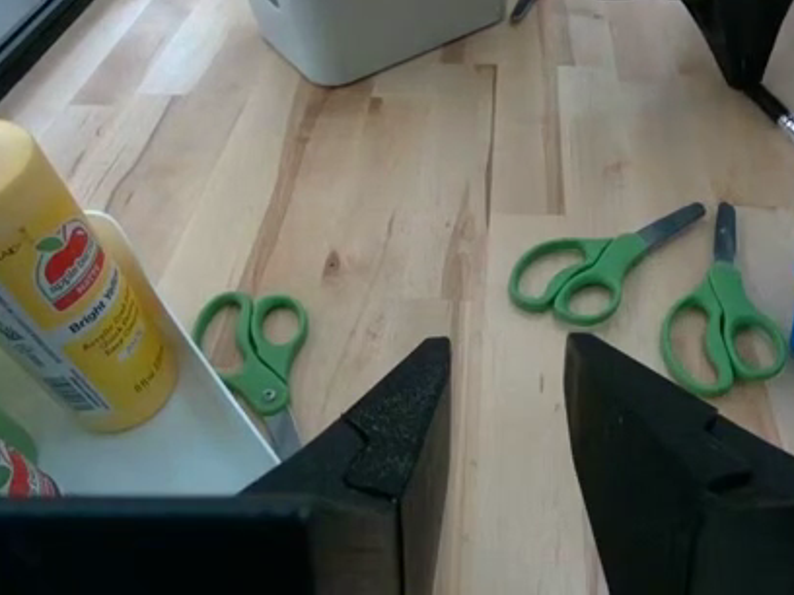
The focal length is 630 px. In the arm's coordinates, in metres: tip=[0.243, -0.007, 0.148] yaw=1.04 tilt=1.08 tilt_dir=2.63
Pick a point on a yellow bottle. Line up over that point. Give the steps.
Yellow bottle: at (8, 255)
Where the gripper would land: below the image
Error right in the image ≈ -0.149 m
Error up in the image ≈ 0.068 m
Image right, in the arm's axes = (cos(yaw), sin(yaw)) = (cos(1.04), sin(1.04)) = (0.506, 0.862)
Image up, in the arm's axes = (-sin(yaw), cos(yaw)) = (-0.862, 0.506)
Move = error right × image right + error up × image up = -0.149 × (0.506, 0.862) + 0.068 × (-0.862, 0.506) = (-0.134, -0.094) m
New position = tip + move = (0.243, -0.007) + (-0.134, -0.094) = (0.109, -0.101) m
Distance to move = √((-0.134)² + (-0.094)²) = 0.164 m
Lined up already (within 0.02 m)? 0.164 ≥ 0.02, so no
